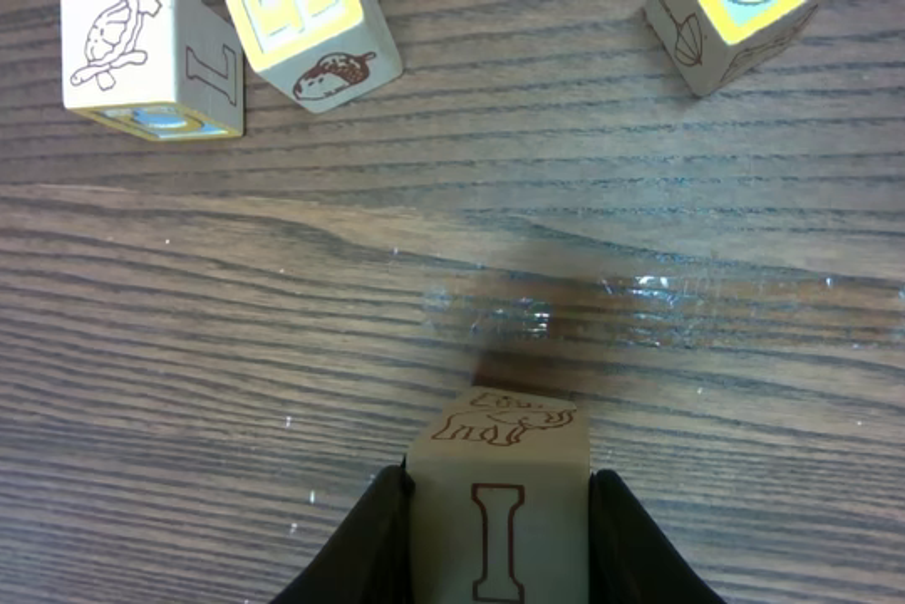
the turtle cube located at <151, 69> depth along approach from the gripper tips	7.0cm
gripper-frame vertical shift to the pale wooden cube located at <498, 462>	up: 1.3cm
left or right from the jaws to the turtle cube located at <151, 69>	left
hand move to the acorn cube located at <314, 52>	left: 4.9cm; up: 7.1cm; forward: 6.9cm
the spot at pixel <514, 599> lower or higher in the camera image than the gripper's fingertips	lower
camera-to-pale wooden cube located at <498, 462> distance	8.4cm
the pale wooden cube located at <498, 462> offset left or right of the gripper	left: 0.3cm
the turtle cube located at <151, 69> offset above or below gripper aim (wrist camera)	up: 6.8cm
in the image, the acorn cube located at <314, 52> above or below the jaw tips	above
